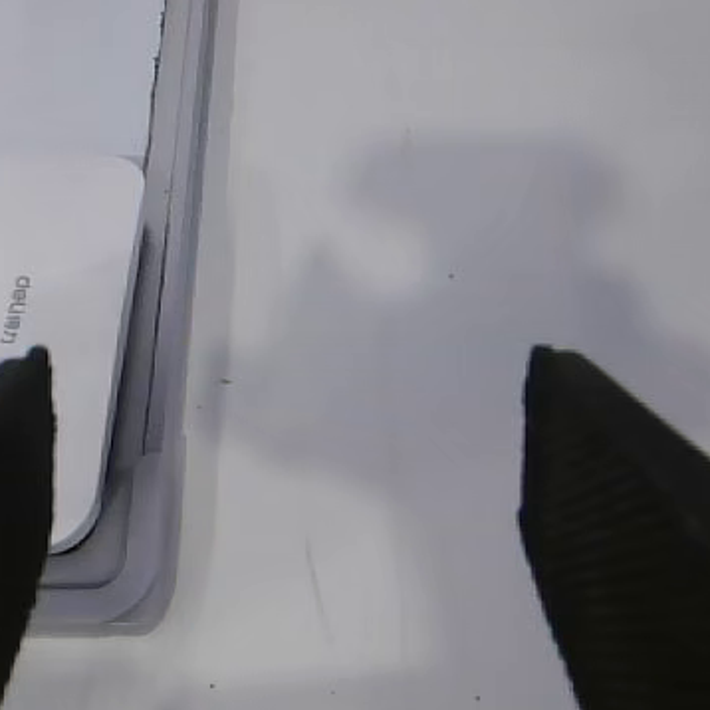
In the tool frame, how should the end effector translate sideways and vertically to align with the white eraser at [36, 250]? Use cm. left: 7.5 cm; down: 6.4 cm
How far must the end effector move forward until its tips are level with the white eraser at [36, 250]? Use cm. about 17.6 cm
